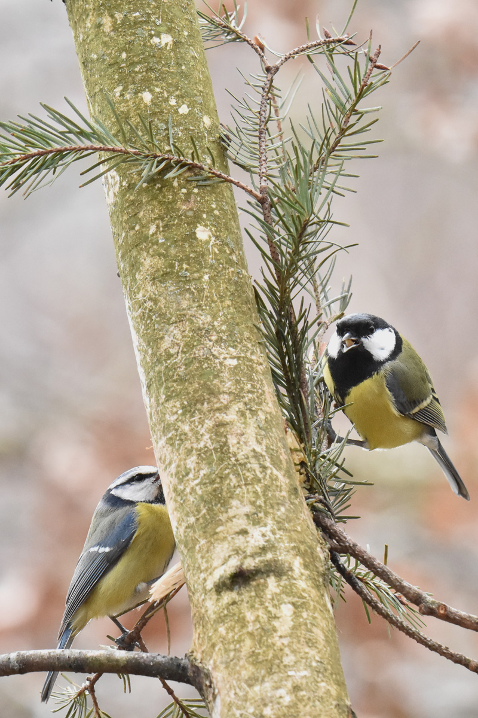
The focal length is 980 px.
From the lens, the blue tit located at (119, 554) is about 426 millimetres away.
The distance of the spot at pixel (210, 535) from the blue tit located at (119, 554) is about 174 millimetres.
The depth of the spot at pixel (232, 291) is 281 millimetres.
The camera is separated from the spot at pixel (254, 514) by 261 millimetres.
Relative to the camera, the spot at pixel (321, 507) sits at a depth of 283 millimetres.
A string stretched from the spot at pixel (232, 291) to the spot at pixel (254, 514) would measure 64 millimetres.
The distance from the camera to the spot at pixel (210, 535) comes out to 262 millimetres.
